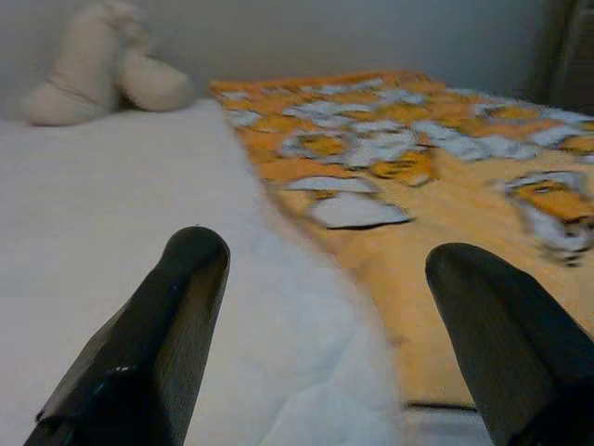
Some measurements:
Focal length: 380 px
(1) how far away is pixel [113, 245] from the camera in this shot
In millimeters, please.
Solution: 487
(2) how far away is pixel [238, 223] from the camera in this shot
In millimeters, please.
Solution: 520
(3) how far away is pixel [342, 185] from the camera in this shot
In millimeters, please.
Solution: 568
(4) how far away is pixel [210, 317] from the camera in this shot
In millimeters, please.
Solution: 92
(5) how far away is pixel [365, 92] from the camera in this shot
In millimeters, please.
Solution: 1129
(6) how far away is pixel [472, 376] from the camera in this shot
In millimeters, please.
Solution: 82
